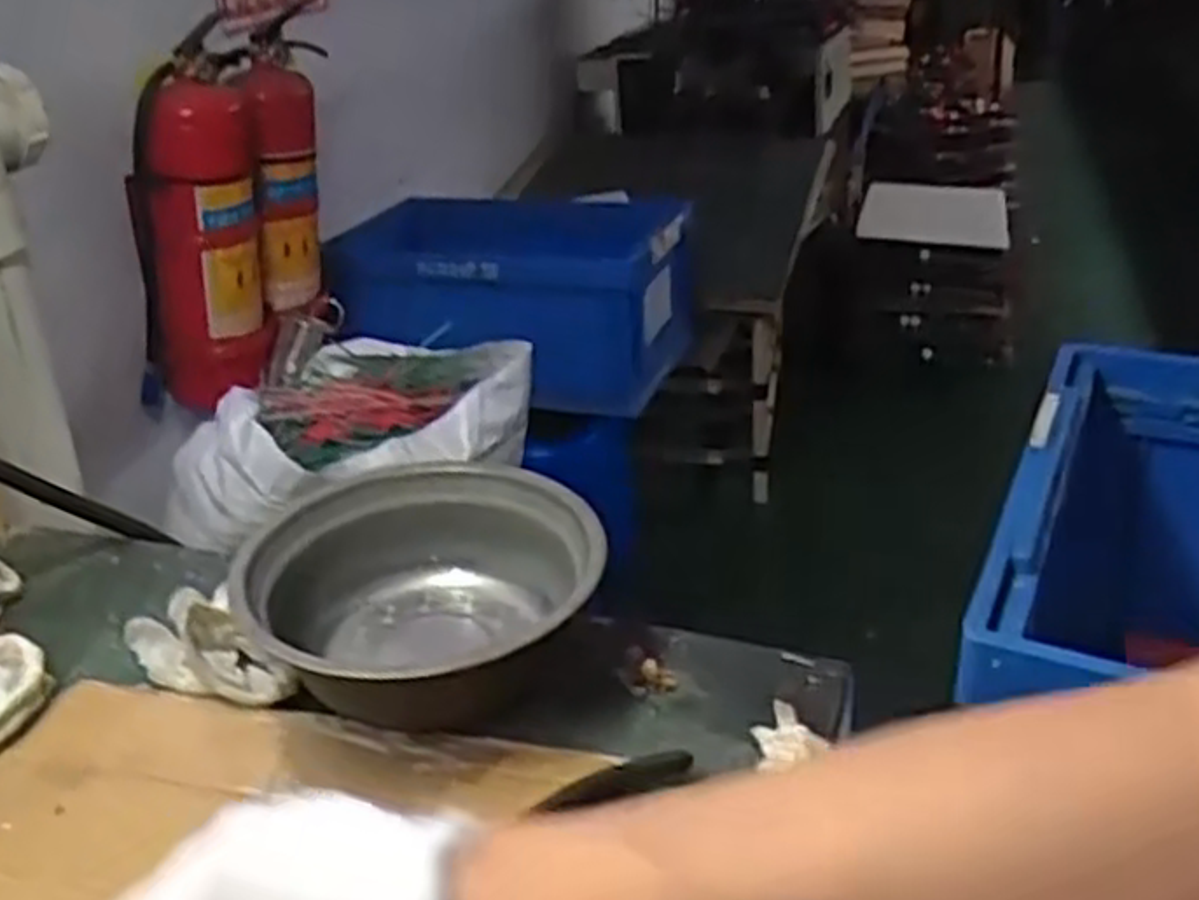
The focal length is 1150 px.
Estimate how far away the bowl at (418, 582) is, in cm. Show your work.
Edge pixels: (226, 582), (601, 582)
Physical size ≈ 19.9 cm
Apparent size = 601 − 226 = 375 px
Distance = focal length × physical size / apparent size = 1150 × 19.9 / 375 = 61.0 cm
